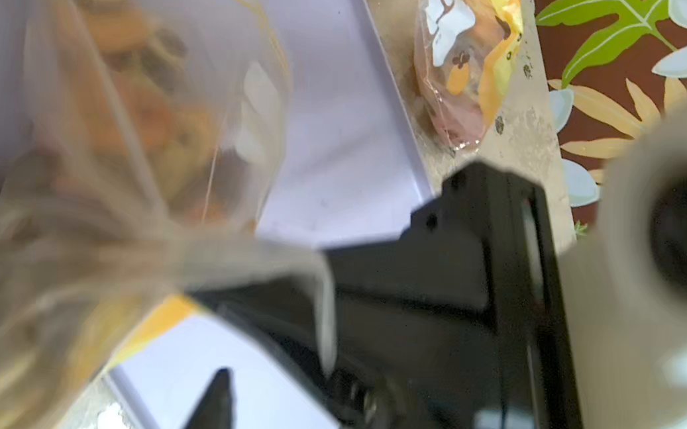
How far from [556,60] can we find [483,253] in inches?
23.56

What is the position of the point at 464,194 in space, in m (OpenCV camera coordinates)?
(0.037, -0.007, 0.144)

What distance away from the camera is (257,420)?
0.971ft

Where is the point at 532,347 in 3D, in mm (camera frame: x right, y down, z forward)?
(47, 31, 124)

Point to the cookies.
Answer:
[122,42]

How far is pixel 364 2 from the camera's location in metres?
0.330

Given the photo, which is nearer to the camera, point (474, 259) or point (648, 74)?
point (474, 259)

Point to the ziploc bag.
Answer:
(116, 138)

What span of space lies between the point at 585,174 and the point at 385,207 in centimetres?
43.3

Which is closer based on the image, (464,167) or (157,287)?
(157,287)

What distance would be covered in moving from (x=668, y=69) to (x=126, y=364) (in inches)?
24.95

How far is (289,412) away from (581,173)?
54.8 centimetres

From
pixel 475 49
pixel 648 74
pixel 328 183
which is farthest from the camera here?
pixel 648 74

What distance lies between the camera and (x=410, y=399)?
0.296 feet

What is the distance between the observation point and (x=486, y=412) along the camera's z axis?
0.360 ft

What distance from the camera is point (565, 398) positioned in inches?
4.80

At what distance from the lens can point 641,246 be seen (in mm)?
81

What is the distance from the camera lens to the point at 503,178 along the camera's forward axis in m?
0.143

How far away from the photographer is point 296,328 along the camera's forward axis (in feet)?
0.361
